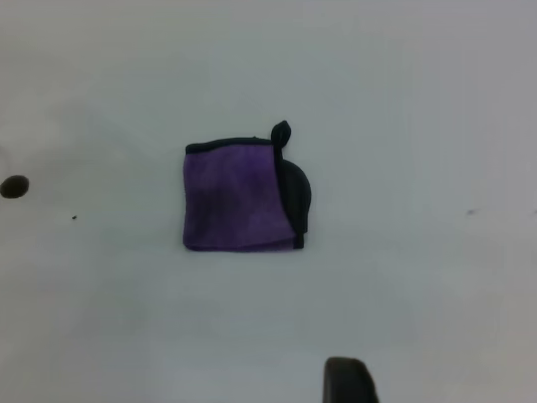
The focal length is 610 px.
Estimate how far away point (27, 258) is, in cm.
56.2
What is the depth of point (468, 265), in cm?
53.7
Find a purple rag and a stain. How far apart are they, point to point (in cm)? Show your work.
Purple rag: at (246, 194), depth ≈ 57.9 cm
Stain: at (14, 187), depth ≈ 60.8 cm
Offset in the image plane ≈ 22.9 cm
Depth offset = 60.8 - 57.9 = 2.9 cm
Straight-line distance = sqrt(offset in the image plane^2 + depth offset^2) = sqrt(22.9^2 + 2.9^2) = 23.1 cm
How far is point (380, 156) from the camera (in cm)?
60.7
